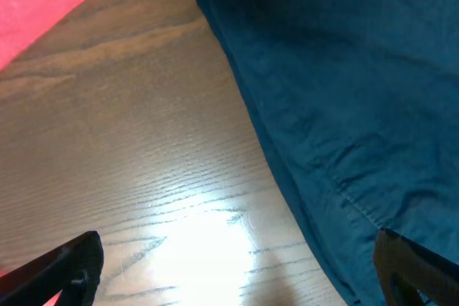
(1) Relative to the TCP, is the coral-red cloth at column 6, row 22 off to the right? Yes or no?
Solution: No
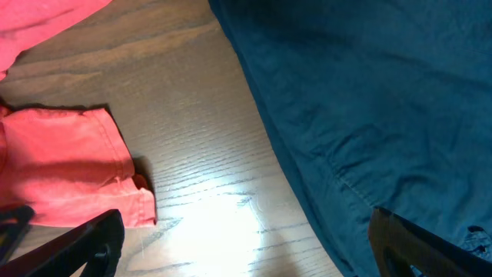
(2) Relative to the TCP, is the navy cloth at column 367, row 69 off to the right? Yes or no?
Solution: Yes
